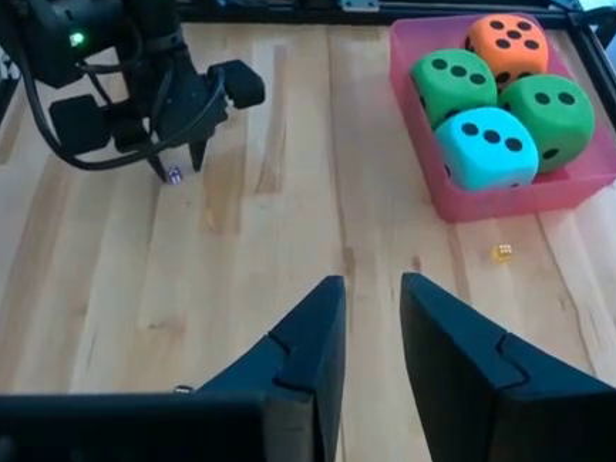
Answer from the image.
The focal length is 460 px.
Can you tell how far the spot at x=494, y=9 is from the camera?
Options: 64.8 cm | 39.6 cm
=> 64.8 cm
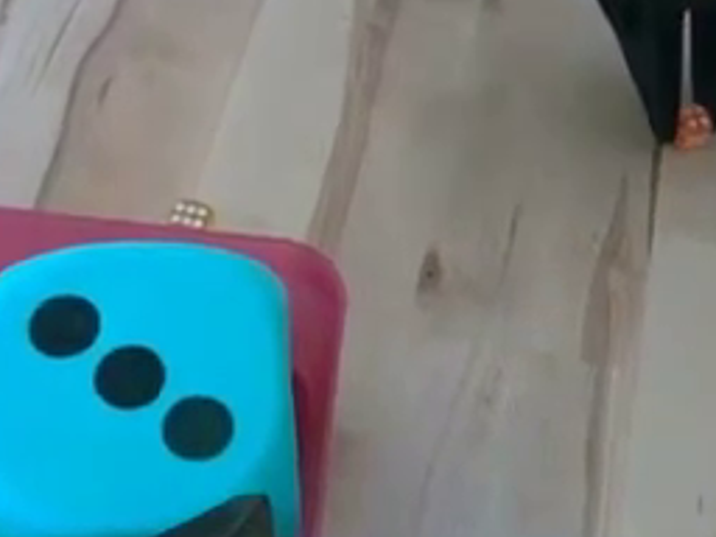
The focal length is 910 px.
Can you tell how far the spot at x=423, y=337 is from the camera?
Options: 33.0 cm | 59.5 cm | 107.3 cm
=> 33.0 cm
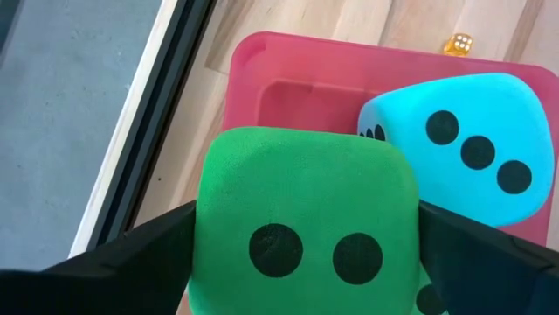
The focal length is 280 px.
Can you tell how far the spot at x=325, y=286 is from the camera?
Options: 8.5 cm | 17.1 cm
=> 8.5 cm
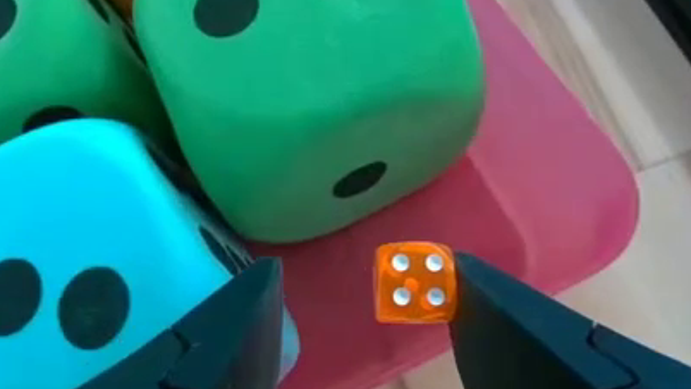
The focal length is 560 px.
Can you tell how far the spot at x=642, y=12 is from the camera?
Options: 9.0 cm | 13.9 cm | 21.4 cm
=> 21.4 cm
